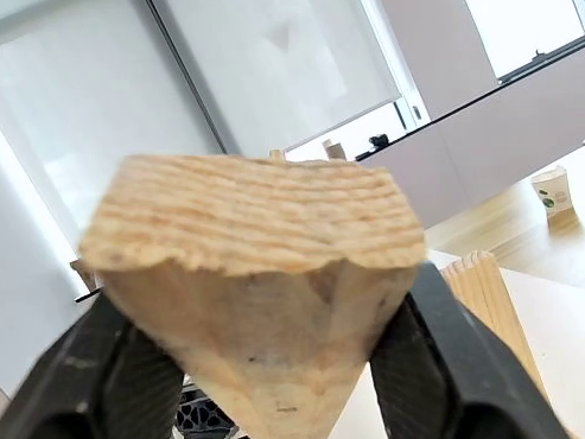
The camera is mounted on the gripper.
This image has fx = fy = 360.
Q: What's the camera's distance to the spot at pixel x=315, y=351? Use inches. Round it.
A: 3
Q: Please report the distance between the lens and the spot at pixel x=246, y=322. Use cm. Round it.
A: 6
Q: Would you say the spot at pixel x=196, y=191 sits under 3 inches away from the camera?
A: yes
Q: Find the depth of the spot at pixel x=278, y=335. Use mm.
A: 64
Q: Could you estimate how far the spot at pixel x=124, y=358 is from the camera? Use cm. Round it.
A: 6
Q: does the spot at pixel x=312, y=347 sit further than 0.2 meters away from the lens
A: no
